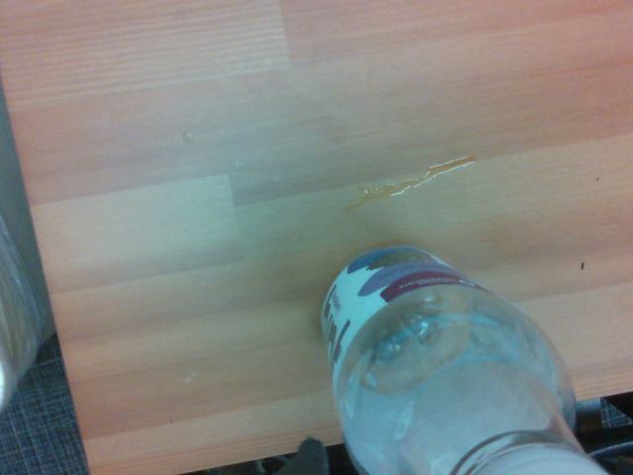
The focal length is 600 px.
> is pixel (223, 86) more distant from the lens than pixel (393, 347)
Yes.
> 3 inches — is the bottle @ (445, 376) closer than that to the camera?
No.
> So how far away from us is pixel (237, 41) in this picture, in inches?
10.8 inches.
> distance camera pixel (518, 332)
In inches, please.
6.6 inches.
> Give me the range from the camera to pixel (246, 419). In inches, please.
11.5 inches.
